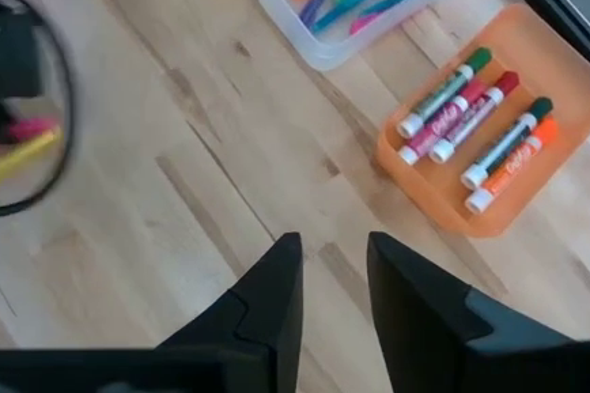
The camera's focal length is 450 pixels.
The span of the orange bin from edge to edge is 19.4cm.
In camera coordinates, the green marker seen at (431,104) has a depth of 41.3cm.
